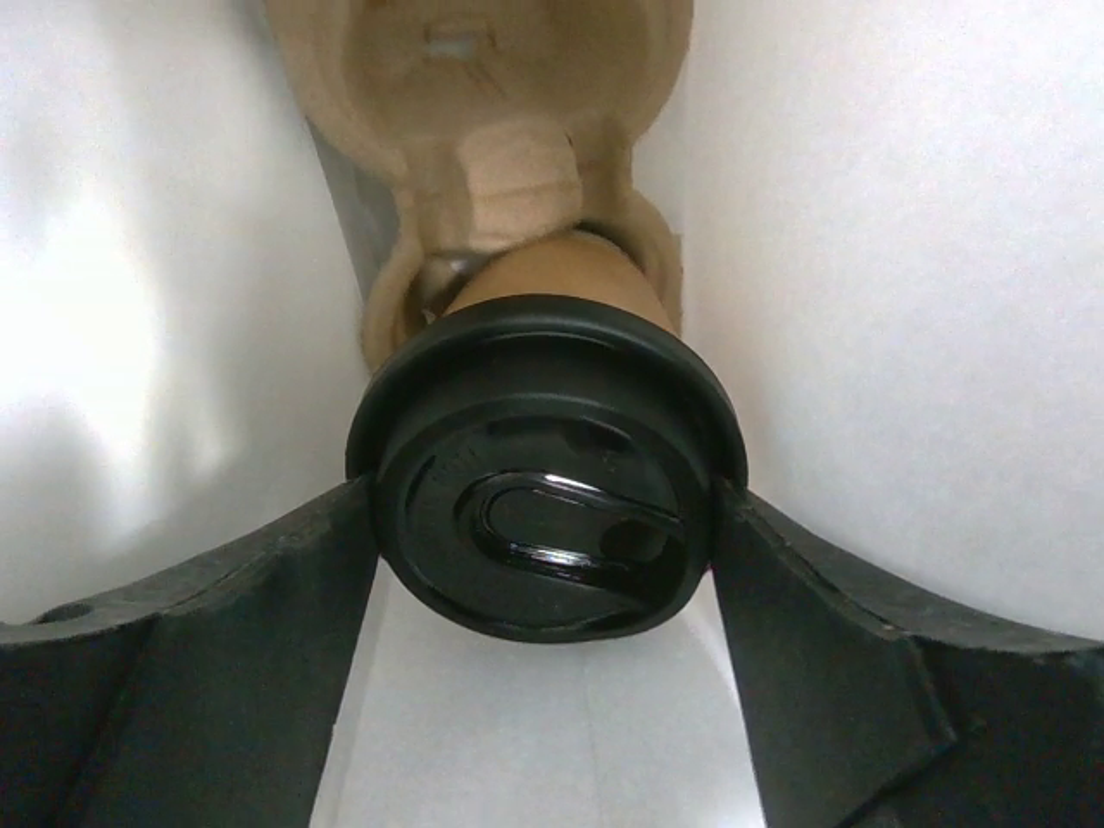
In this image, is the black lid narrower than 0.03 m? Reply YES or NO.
NO
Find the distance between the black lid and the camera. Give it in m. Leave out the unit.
0.127
